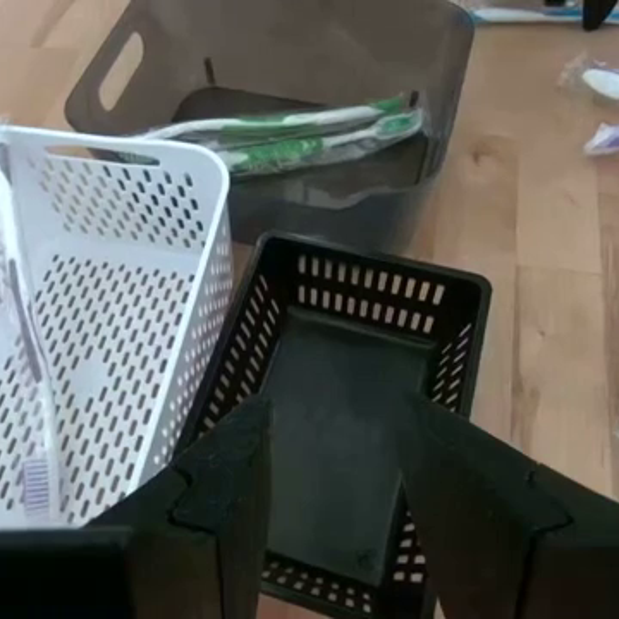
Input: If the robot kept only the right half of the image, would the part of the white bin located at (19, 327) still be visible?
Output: No.
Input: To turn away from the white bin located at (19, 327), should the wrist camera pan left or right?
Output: Right.
